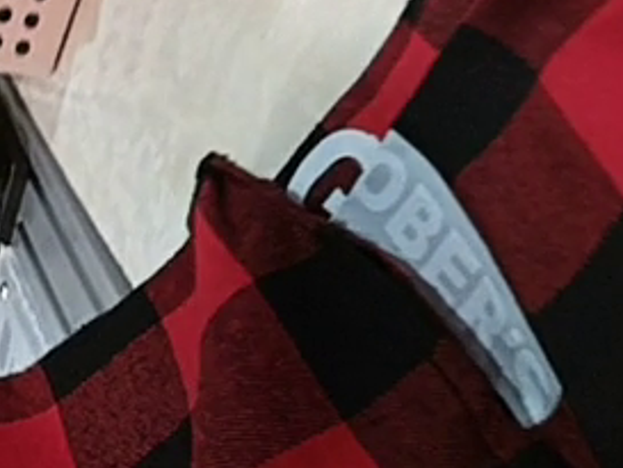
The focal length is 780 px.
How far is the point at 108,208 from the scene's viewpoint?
33.5cm

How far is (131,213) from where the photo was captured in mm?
317

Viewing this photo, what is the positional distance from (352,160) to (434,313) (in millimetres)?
49

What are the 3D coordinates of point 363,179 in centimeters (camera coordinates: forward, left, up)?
(19.4, -1.3, 1.4)

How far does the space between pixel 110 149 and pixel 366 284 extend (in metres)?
0.20

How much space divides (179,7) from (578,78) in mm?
199

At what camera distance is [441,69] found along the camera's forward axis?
17.9 centimetres

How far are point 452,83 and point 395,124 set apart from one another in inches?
0.79

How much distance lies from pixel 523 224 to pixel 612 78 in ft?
0.12

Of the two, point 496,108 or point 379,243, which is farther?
point 379,243

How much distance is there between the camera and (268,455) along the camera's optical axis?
5.96 inches

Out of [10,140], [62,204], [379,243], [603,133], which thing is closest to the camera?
[603,133]

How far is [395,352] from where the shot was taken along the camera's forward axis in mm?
164

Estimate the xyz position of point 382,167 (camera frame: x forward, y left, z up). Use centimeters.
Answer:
(19.0, -1.7, 1.6)

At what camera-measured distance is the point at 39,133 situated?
1.328 ft

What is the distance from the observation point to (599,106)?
14.3cm

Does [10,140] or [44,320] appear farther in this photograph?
[10,140]

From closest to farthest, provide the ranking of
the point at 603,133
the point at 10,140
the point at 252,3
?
the point at 603,133 < the point at 252,3 < the point at 10,140

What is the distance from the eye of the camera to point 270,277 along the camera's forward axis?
175 mm

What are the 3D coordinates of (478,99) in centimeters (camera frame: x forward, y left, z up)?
(16.9, -3.7, 3.0)

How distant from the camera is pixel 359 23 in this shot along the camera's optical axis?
0.23m

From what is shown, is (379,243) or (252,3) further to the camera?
(252,3)
